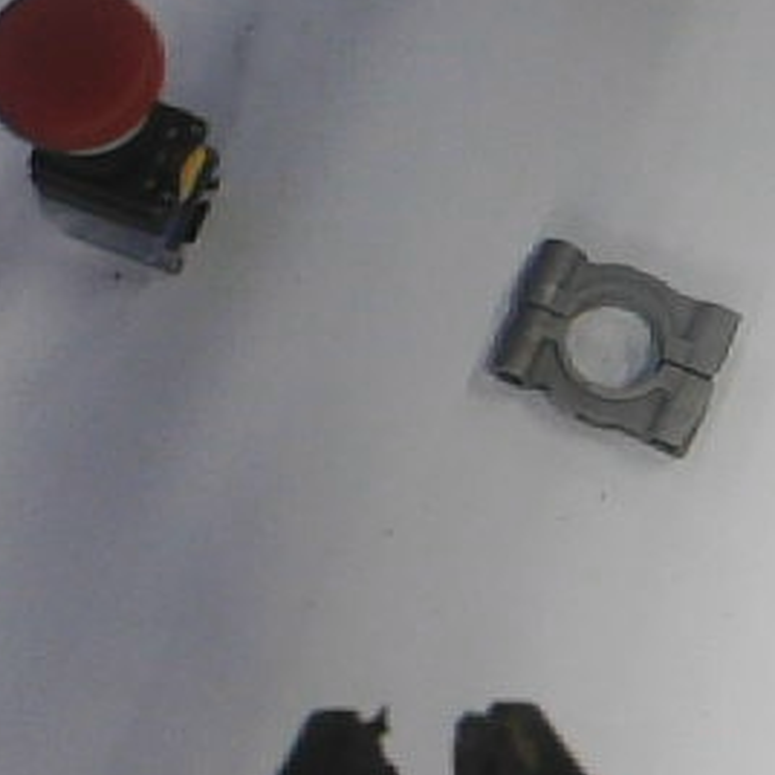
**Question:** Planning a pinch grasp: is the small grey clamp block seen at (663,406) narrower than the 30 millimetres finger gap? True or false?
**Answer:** false

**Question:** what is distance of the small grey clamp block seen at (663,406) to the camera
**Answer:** 13.6 inches

